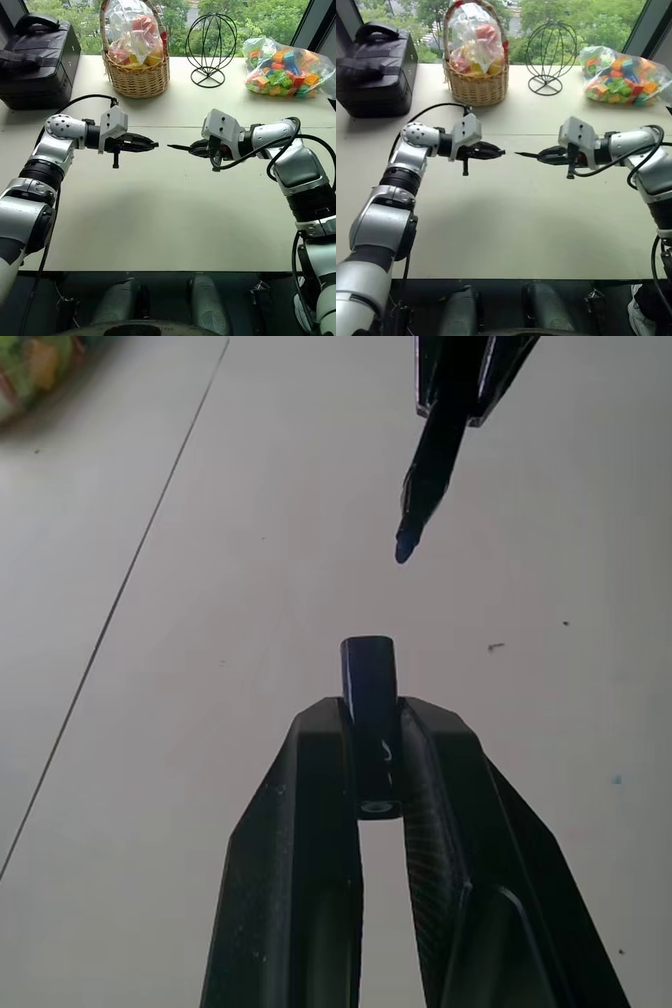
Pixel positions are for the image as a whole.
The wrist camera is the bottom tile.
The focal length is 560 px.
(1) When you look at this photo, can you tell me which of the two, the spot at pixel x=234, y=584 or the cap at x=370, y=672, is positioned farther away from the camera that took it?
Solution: spot at pixel x=234, y=584
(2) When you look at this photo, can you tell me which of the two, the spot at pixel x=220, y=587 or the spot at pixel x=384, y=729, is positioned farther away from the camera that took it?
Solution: spot at pixel x=220, y=587
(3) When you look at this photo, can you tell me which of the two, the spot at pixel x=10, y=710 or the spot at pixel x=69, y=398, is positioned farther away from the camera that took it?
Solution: spot at pixel x=69, y=398
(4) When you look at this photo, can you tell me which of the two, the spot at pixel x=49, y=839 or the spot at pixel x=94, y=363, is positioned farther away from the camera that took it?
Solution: spot at pixel x=94, y=363
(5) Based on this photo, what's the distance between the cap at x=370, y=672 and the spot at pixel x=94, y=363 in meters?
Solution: 0.453
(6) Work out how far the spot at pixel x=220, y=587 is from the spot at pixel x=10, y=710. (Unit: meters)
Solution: 0.106
